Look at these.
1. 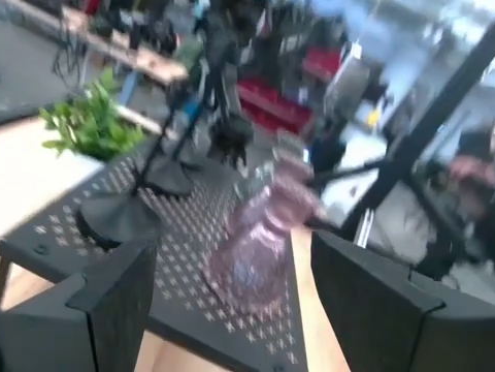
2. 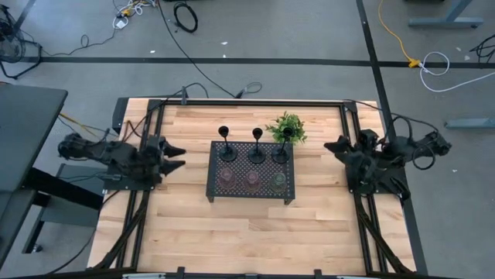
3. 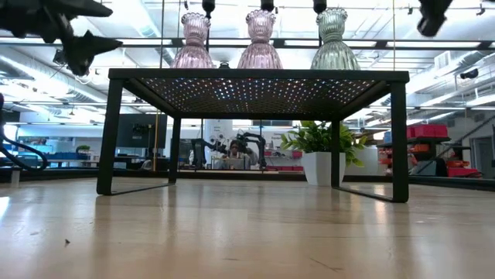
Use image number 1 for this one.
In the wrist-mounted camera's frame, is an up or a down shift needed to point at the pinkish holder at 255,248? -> down
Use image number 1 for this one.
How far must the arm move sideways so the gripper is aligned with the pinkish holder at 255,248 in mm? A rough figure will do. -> right: 27
